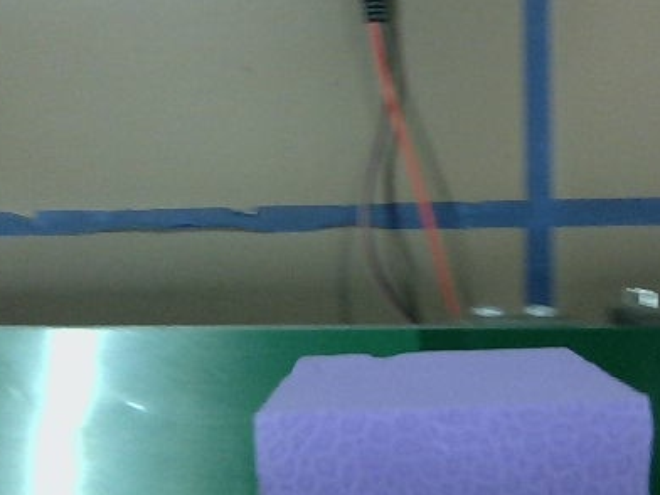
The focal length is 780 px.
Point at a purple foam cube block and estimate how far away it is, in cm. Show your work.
Position in the image: (463, 490)
Endpoints: (260, 489), (647, 489)
Span in the image = 647 - 260 = 387 px
Actual span: about 5.9 cm
Depth = focal length * actual span / span in the image = 780 * 5.9 / 387 = 11.9 cm
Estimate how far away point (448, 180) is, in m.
0.283
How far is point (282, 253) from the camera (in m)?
0.290
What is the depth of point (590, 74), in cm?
28.1
